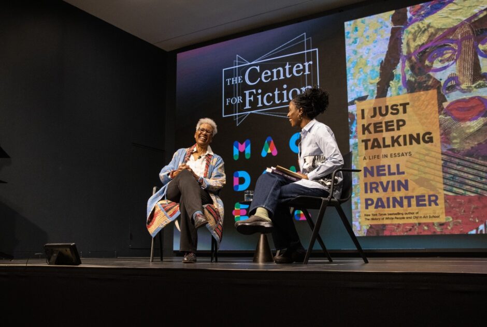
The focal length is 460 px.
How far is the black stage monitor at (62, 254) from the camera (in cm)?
238.7
